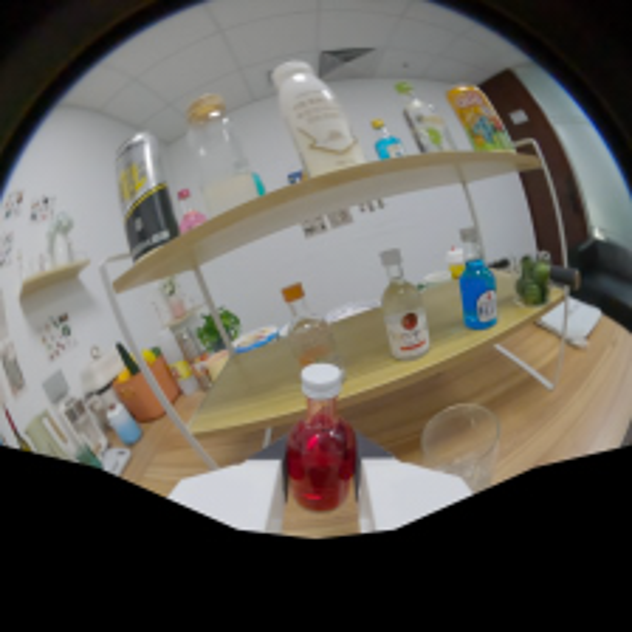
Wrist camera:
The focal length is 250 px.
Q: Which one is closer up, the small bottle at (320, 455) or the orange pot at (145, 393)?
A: The small bottle is the nearer one.
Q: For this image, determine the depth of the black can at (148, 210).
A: About 16.2 cm from the camera.
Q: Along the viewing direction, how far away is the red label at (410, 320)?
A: 19.7 cm, roughly.
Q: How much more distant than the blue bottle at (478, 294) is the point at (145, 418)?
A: 37.3 cm behind.
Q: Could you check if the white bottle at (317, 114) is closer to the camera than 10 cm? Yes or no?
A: no
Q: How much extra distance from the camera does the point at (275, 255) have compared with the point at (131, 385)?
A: About 141.1 cm further away.
